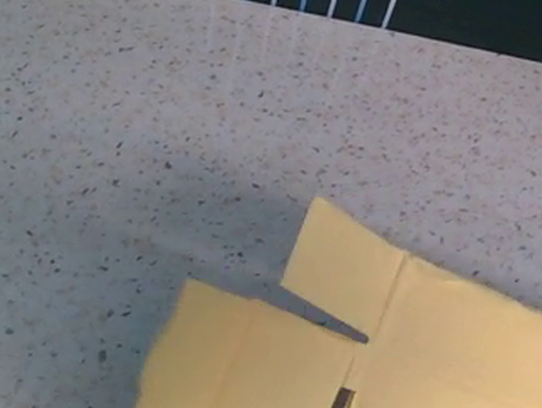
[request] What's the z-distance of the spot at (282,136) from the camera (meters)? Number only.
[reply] 0.369
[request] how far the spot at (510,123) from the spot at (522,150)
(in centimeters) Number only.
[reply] 2.2
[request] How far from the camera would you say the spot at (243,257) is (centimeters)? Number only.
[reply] 32.0
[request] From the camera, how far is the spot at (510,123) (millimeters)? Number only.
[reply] 409
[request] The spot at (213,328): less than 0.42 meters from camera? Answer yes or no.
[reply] Yes
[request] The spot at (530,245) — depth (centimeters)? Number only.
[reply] 35.4
